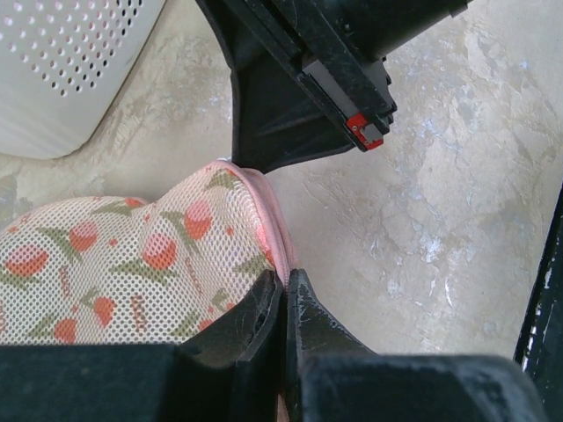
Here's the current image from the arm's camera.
Operator: What depth does the camera see the spot at x=50, y=144 at?
Robot: 30.2 cm
Operator: Compare the depth of the spot at x=54, y=330 and the spot at x=411, y=313; which is closer to the camera?
Robot: the spot at x=54, y=330
Operator: Depth estimate for the spot at x=344, y=264, please.
Robot: 29.9 cm
Operator: What distance separates the spot at x=96, y=47 from the camera?
Robot: 29.3 cm
Operator: What is the depth value of the spot at x=380, y=111?
Robot: 14.5 cm
